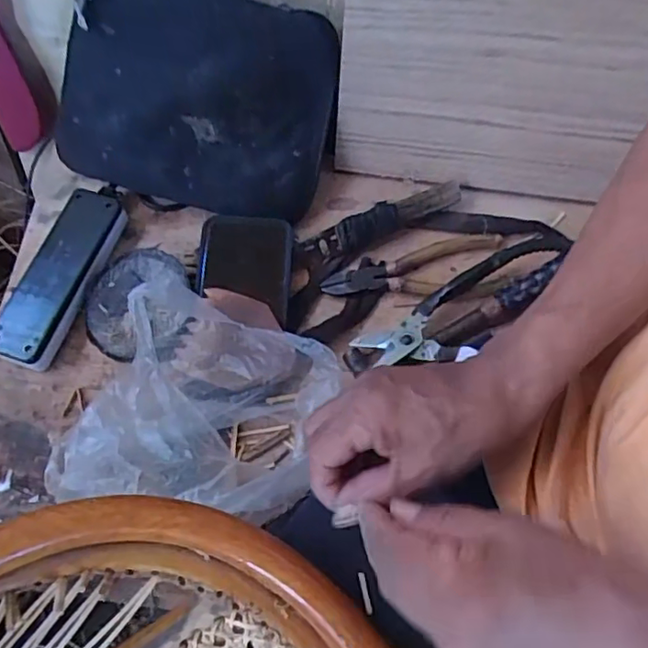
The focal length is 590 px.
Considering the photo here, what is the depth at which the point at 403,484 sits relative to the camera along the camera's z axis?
0.294 m

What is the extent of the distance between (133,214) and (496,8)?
1.167 ft

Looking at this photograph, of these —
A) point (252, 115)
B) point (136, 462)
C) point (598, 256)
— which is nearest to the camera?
point (598, 256)

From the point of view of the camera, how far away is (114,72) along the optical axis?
1.707 feet

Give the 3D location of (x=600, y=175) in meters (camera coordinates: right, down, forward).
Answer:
(0.252, -0.134, 0.544)

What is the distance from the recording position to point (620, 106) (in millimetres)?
503

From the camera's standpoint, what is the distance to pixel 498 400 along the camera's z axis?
0.951 ft

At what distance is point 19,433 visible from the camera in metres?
0.481

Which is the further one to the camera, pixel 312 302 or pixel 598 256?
pixel 312 302

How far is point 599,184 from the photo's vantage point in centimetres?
54.8

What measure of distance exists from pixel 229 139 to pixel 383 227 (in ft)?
0.513

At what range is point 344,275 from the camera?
527 millimetres

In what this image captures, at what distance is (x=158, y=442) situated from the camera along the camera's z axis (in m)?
0.413

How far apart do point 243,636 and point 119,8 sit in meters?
0.479

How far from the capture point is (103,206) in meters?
0.543

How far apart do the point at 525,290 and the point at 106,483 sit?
367 millimetres

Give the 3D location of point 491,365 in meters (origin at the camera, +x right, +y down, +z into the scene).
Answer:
(0.086, 0.022, 0.300)

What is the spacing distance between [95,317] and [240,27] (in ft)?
0.879

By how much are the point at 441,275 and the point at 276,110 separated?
8.14 inches

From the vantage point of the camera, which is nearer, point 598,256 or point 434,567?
point 434,567

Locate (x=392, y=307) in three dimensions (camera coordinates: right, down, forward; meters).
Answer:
(0.061, -0.015, 0.527)

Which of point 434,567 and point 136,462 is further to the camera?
point 136,462

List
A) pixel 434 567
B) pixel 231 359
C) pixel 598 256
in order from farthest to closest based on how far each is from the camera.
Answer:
pixel 231 359 → pixel 598 256 → pixel 434 567
